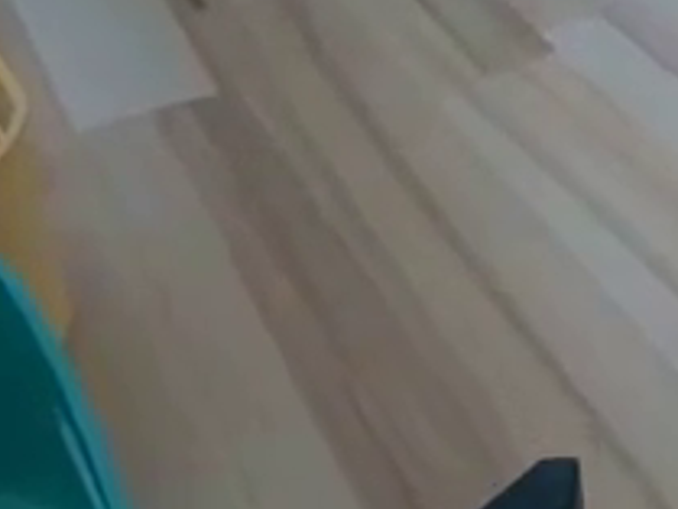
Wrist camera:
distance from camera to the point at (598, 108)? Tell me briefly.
Measured from the camera, the point at (598, 108) is 0.302 meters away.
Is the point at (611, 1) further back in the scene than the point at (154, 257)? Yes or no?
Yes.
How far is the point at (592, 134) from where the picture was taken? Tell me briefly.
Looking through the camera, the point at (592, 134) is about 0.293 meters away.
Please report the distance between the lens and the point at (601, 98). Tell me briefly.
The point at (601, 98) sits 0.306 meters from the camera.
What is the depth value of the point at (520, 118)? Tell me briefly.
The depth of the point at (520, 118) is 0.305 meters.
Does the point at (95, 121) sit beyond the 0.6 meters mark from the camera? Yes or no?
No.
